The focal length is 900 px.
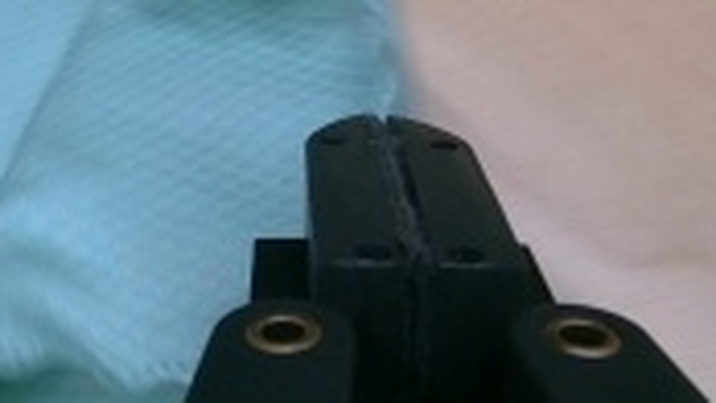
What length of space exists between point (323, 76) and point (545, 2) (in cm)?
4.6

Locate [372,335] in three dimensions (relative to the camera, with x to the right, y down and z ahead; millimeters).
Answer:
(1, 12, 82)

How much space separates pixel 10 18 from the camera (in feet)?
0.565

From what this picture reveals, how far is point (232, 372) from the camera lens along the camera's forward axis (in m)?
0.069

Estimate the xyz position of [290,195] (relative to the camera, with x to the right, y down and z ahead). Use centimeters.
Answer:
(-1.1, -0.1, 14.6)

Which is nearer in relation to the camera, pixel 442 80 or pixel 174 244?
pixel 174 244

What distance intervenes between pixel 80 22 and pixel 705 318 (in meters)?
0.124

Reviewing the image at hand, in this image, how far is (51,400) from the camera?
0.413 ft

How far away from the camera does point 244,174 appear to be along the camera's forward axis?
14.9cm

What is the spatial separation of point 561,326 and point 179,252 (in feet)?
0.254

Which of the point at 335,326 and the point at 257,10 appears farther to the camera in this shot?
the point at 257,10

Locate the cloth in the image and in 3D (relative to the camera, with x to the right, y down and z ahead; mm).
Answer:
(55, 145), at (-53, -10, 155)

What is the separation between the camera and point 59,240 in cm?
13.6

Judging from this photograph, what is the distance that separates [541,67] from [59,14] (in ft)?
0.306

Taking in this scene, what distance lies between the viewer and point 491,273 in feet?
0.264

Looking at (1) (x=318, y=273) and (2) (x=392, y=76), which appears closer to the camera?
(1) (x=318, y=273)

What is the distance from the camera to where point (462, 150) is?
11.1 cm

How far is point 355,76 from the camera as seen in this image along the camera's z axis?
16.2 centimetres
